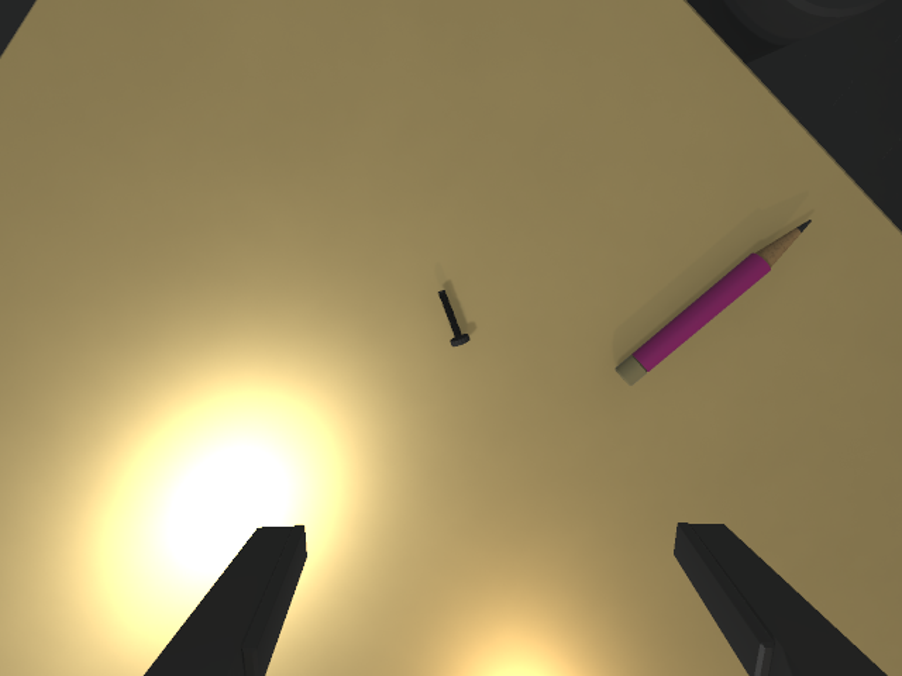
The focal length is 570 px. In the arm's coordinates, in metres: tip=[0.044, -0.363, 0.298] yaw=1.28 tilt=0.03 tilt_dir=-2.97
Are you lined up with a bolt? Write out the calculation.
Bolt: pixel (453, 321)
Where the gripper would land: (462, 307)
Error right in the picture ≈ -0.005 m
Error up in the picture ≈ -0.007 m
Picture right, in the arm's axes = (cos(yaw), sin(yaw)) = (cos(1.28), sin(1.28)) = (0.287, 0.958)
Picture up, in the arm's axes = (-sin(yaw), cos(yaw)) = (-0.958, 0.287)
Move = error right × picture right + error up × picture up = -0.005 × (0.287, 0.958) + (-0.007) × (-0.958, 0.287) = (0.005, -0.007) m
New position = tip + move = (0.044, -0.363) + (0.005, -0.007) = (0.049, -0.370) m
Length of the move = √(0.005² + (-0.007)²) = 0.009 m
Lined up (within 0.02 m)? 0.009 < 0.02, so yes
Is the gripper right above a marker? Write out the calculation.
Marker: pixel (705, 307)
Where the gripper would land: (462, 307)
Error right in the picture ≈ 0.141 m
Error up in the picture ≈ 0.003 m
Picture right, in the arm's axes = (cos(yaw), sin(yaw)) = (cos(1.28), sin(1.28)) = (0.287, 0.958)
Picture up, in the arm's axes = (-sin(yaw), cos(yaw)) = (-0.958, 0.287)
Move = error right × picture right + error up × picture up = 0.141 × (0.287, 0.958) + 0.003 × (-0.958, 0.287) = (0.038, 0.136) m
New position = tip + move = (0.044, -0.363) + (0.038, 0.136) = (0.082, -0.227) m
Length of the move = √(0.038² + 0.136²) = 0.141 m
Lined up (within 0.02 m)? 0.141 ≥ 0.02, so no
